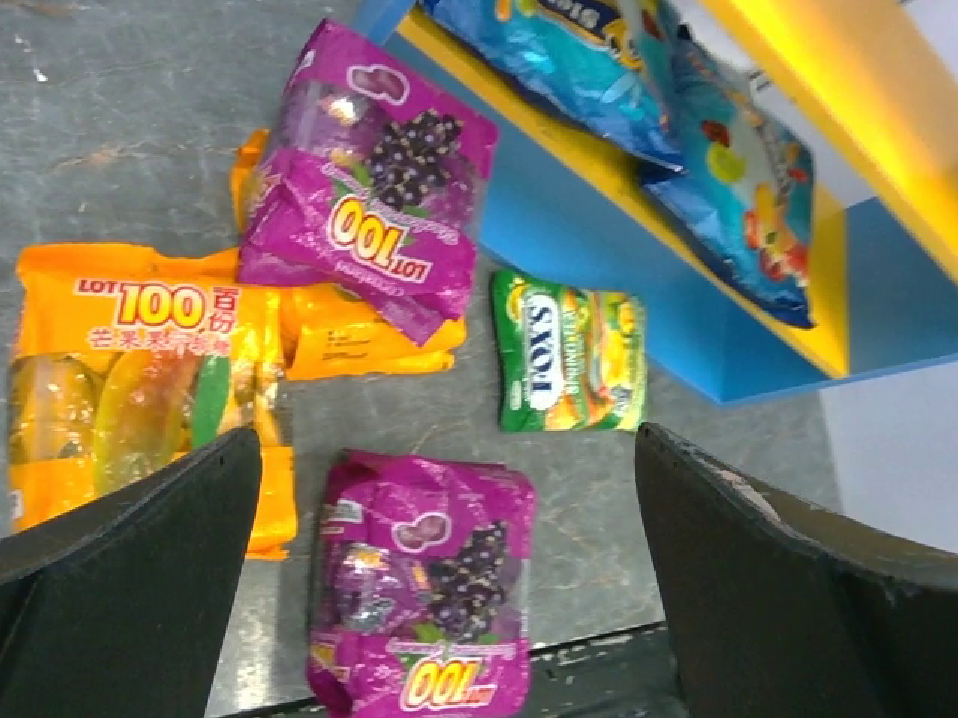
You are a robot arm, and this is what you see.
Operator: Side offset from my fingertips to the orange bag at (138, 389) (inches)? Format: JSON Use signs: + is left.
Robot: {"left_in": 5.9}
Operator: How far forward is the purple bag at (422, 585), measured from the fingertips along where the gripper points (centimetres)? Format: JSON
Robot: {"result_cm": 6.1}
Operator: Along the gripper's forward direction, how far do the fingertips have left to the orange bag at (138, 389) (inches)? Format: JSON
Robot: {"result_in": 4.2}
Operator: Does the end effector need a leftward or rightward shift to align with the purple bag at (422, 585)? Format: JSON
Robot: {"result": "left"}
